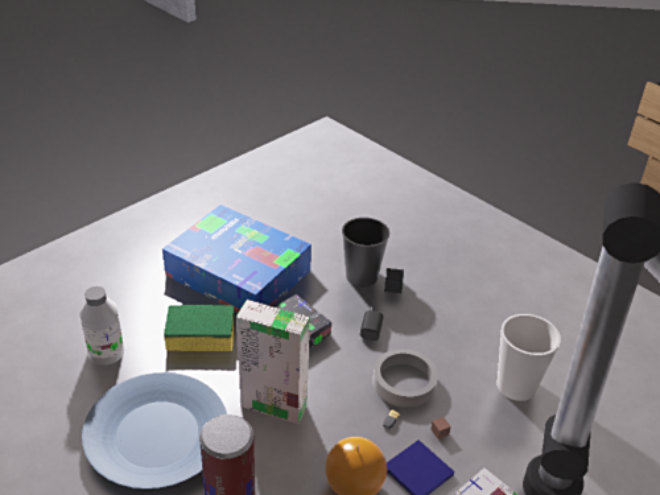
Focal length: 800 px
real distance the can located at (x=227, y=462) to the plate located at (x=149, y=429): 8in
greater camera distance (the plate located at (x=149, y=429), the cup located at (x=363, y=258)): the cup
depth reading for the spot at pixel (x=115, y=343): 47in
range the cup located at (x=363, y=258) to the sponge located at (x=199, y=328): 12in
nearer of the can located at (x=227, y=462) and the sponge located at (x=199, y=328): the can
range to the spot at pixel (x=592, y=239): 99in
